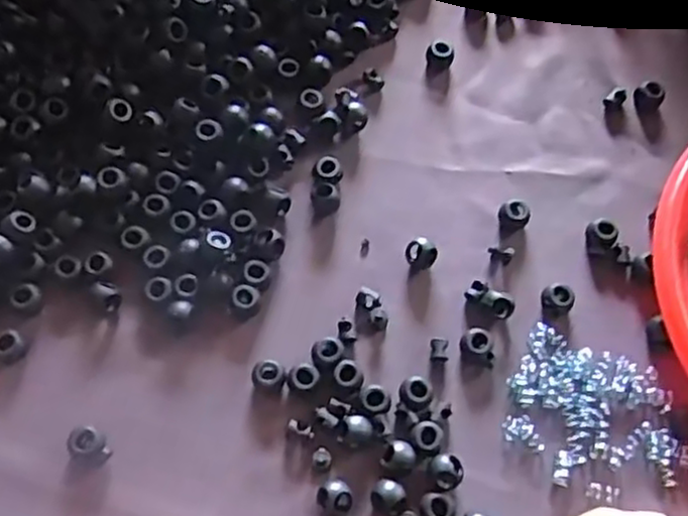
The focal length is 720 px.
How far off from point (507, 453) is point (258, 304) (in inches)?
5.32

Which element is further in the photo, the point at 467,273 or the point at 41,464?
the point at 467,273

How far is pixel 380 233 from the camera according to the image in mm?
365

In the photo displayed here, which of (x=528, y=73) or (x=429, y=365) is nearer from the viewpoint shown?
(x=429, y=365)

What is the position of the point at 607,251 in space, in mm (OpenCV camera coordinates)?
(133, -3, 362)

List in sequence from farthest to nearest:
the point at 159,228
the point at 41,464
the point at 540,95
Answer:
the point at 540,95, the point at 159,228, the point at 41,464

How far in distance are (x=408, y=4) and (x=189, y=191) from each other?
0.17 metres

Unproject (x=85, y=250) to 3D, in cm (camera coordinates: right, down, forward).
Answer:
(-12.4, -0.4, 34.3)

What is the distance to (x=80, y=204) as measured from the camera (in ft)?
1.14

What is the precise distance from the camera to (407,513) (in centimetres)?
31.0

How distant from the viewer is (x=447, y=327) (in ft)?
1.14

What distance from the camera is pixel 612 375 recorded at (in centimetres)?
34.1

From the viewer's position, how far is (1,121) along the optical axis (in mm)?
351

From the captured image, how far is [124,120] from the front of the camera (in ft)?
1.17

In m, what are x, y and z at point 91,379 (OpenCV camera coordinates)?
(-0.116, 0.056, 0.330)

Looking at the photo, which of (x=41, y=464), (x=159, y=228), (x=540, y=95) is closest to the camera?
(x=41, y=464)

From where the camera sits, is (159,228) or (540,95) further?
(540,95)

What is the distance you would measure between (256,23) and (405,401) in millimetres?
211

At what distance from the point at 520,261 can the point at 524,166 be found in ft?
0.18

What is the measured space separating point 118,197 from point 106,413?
10.3 centimetres

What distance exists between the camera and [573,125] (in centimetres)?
39.4

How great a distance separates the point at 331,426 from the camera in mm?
323

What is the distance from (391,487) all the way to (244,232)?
0.451ft
